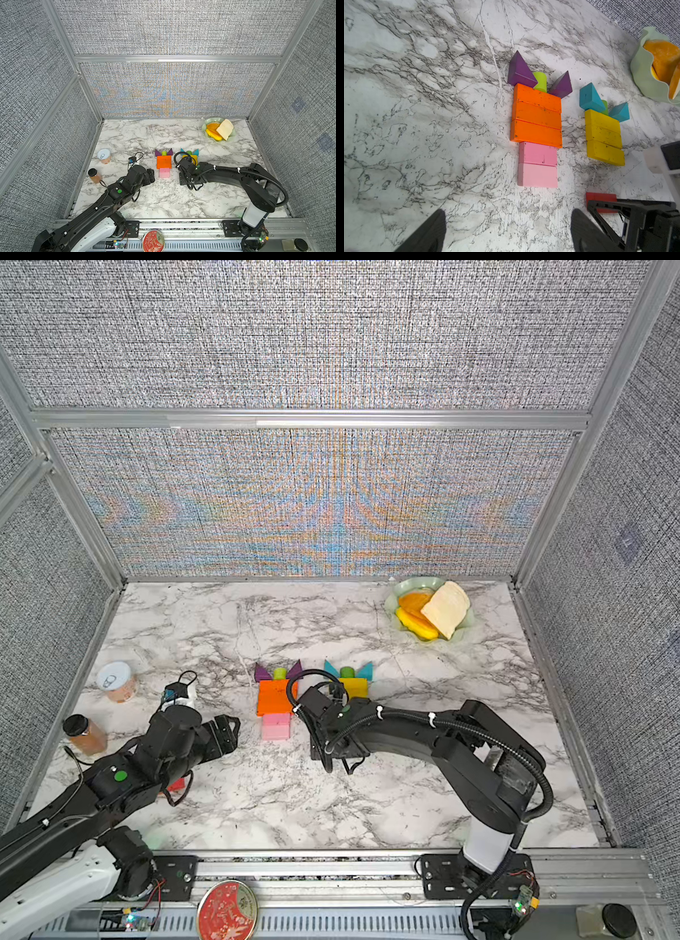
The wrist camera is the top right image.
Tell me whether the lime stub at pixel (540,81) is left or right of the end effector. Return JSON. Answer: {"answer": "right"}
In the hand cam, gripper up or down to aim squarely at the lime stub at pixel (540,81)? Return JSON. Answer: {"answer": "up"}
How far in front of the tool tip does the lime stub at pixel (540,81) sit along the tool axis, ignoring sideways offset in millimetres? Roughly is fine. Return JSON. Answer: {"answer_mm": 204}
